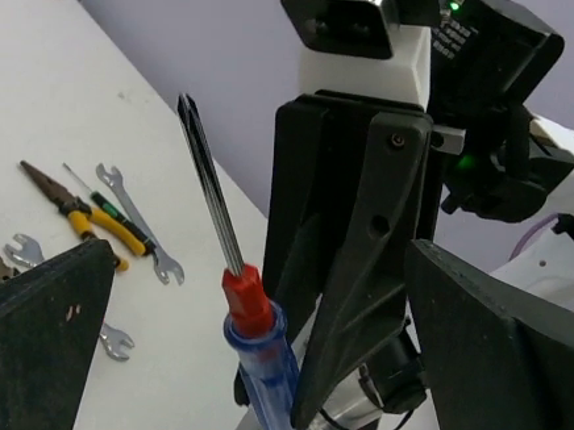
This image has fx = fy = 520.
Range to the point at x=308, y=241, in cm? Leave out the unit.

21.0

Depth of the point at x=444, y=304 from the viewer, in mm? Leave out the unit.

115

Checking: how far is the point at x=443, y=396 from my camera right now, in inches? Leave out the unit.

4.7

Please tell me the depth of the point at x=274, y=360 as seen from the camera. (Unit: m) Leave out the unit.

0.167

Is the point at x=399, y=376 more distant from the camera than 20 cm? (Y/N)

Y.

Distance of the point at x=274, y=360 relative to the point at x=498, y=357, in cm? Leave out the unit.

9.1

